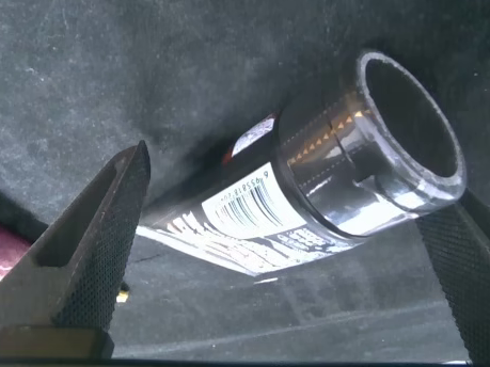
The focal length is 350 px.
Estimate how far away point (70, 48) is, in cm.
10.7
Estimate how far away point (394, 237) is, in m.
0.167
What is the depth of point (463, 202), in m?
0.097
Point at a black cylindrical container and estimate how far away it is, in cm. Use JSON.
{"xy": [346, 165], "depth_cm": 8.1}
